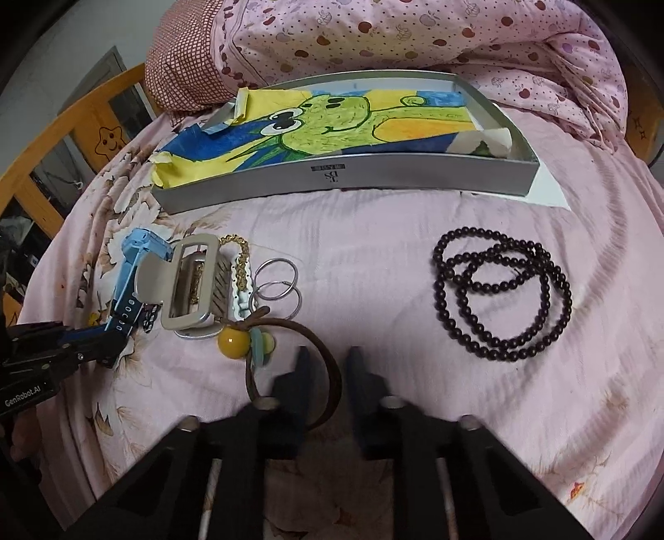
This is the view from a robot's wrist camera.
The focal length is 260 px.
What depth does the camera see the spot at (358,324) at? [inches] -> It's roughly 5.1 in from the lens.
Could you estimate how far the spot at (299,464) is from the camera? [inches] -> About 3.9 in.
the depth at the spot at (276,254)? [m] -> About 0.162 m from the camera.
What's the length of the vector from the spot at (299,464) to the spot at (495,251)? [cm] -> It's about 15.9 cm.
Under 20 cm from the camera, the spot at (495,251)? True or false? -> True
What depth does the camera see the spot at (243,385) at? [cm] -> It's roughly 12.3 cm from the lens.
